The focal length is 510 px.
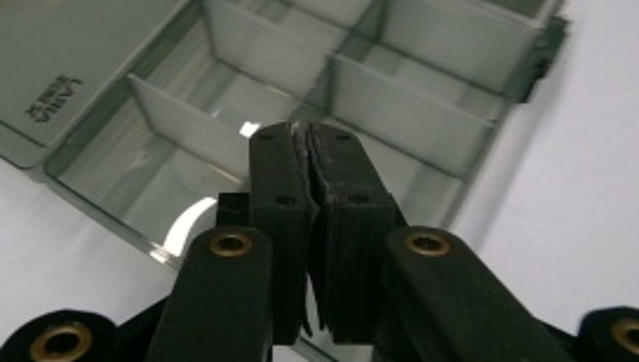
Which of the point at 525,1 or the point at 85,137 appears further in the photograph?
the point at 525,1

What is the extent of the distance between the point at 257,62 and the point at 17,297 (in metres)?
0.139

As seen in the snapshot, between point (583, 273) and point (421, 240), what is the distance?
158mm

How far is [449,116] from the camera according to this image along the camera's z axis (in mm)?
190

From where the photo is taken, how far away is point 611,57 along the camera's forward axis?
0.829 feet

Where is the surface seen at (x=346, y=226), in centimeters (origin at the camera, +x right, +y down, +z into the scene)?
(0.4, 0.7, 8.0)

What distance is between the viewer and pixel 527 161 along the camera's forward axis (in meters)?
0.226

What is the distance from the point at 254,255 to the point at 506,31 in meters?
0.176

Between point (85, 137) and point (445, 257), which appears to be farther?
point (85, 137)

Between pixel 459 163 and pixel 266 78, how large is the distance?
0.302ft

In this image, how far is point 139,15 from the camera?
25.2cm

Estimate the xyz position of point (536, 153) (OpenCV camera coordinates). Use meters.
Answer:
(0.092, -0.012, 0.228)

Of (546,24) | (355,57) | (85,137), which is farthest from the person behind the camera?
(355,57)

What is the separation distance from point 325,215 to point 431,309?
0.025m

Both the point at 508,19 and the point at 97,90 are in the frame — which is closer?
the point at 508,19

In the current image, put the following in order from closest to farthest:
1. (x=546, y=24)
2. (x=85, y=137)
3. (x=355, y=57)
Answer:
(x=85, y=137)
(x=546, y=24)
(x=355, y=57)

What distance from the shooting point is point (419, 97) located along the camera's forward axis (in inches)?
7.47

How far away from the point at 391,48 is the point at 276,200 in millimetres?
184

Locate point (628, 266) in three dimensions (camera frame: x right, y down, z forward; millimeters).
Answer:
(117, 33, 208)

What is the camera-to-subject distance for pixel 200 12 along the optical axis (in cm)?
21.3

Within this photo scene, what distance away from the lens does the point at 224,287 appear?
0.061 meters

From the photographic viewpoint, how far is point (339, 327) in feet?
0.284

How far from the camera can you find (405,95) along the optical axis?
19.2 cm
